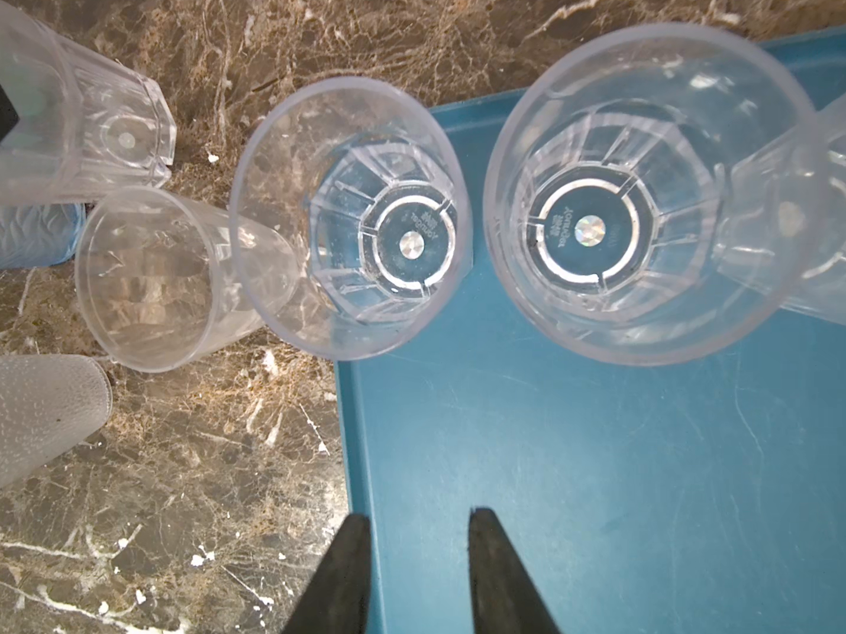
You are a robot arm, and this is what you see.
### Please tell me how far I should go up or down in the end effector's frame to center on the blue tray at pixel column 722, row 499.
Down by 7.5 cm

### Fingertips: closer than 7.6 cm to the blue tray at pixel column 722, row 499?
No

